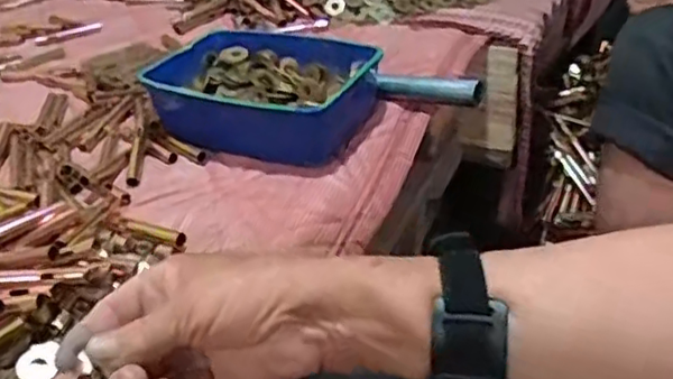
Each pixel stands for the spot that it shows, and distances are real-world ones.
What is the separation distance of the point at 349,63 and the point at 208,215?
21.7cm

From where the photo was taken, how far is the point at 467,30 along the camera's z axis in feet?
2.841

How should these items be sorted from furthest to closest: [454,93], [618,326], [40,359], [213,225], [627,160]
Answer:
[627,160]
[454,93]
[213,225]
[40,359]
[618,326]

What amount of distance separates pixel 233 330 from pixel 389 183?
312 millimetres

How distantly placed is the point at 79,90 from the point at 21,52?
0.155 metres

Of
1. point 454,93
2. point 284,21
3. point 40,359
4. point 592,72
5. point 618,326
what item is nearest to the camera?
point 618,326

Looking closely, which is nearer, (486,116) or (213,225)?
(213,225)

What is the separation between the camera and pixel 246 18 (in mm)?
898

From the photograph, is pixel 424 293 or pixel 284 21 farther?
pixel 284 21

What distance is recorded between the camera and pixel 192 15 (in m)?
0.946

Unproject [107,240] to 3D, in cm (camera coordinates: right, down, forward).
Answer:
(-17.8, 4.0, 54.9)

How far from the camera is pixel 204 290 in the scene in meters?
0.349

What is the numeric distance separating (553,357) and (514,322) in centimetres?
2.4

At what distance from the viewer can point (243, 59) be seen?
28.26 inches

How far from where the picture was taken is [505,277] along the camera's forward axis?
1.127 ft

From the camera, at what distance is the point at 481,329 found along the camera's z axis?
0.333 meters

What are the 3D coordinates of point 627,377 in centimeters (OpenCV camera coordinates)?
(13.4, 8.6, 32.4)

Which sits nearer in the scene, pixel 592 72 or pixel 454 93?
pixel 454 93

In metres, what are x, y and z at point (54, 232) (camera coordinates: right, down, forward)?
(-0.210, 0.032, 0.526)

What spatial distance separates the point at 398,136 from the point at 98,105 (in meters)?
0.316

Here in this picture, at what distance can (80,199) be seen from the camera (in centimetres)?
61.0

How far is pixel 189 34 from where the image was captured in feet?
2.912

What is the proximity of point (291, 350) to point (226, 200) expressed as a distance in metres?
0.260
